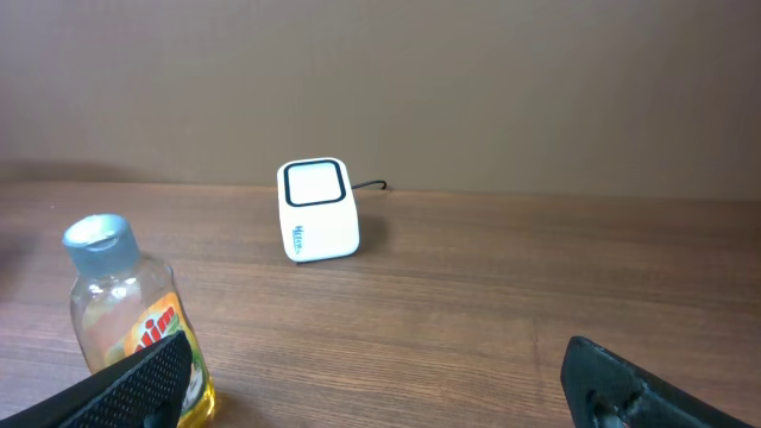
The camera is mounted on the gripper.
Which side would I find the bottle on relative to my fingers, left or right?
left
